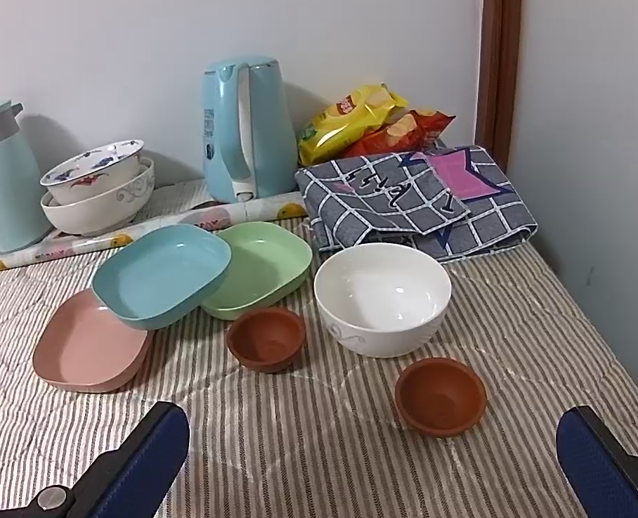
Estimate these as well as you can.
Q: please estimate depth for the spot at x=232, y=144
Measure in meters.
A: ~0.515 m
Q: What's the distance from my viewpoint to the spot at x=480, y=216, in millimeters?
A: ~508 mm
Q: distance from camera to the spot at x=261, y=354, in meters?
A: ~0.393 m
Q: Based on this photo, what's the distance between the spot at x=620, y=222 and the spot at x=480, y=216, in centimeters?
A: ~19.4 cm
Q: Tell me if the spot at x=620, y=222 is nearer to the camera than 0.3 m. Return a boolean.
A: false
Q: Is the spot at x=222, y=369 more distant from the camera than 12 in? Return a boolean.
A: true
